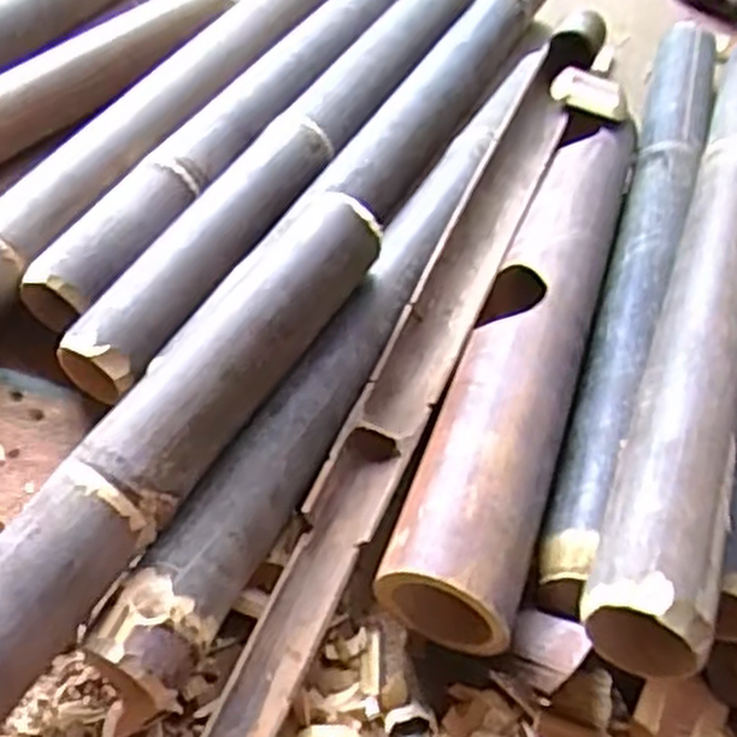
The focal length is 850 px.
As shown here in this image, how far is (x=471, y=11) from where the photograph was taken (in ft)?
2.788

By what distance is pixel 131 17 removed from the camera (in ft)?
2.669

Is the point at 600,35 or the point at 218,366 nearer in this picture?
the point at 218,366

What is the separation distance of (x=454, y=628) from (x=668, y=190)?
403 millimetres

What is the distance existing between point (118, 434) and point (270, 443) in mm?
87

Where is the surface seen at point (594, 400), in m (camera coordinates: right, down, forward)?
(0.147, 0.021, 0.555)

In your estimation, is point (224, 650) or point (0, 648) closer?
point (0, 648)

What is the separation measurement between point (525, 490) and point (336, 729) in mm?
165

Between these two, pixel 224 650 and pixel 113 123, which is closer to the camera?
pixel 224 650

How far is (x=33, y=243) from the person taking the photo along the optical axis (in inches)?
23.94

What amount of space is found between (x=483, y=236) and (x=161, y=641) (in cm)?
37.0

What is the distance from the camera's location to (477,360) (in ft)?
1.806

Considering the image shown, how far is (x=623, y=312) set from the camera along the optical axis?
0.600m

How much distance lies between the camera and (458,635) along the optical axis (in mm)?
476

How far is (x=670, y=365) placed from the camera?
505mm

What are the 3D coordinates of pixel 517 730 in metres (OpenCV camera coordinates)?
(0.079, 0.191, 0.455)

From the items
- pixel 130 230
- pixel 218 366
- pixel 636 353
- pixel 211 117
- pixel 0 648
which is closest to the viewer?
pixel 0 648

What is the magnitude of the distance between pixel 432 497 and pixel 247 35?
0.515m

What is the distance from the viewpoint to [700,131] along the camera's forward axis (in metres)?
0.742

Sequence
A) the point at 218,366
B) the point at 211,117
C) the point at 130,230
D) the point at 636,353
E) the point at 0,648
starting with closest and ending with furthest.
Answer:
the point at 0,648, the point at 218,366, the point at 636,353, the point at 130,230, the point at 211,117

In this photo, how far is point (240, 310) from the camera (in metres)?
0.533

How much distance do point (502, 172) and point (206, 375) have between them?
31.8 cm

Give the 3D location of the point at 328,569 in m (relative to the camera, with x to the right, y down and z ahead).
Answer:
(-0.023, 0.116, 0.498)
